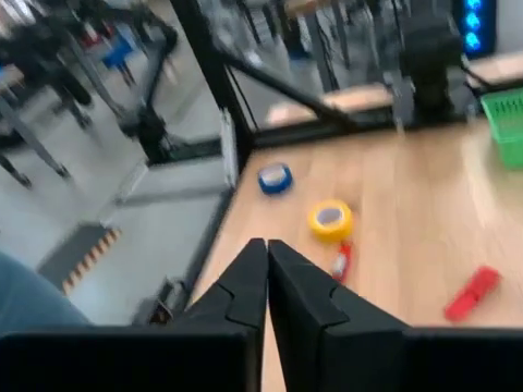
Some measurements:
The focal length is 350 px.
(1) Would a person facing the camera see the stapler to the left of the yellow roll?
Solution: Yes.
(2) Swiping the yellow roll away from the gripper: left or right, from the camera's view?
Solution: Right.
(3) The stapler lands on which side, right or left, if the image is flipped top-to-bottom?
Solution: Right.
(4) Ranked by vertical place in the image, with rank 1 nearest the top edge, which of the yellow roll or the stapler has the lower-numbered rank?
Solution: The yellow roll.
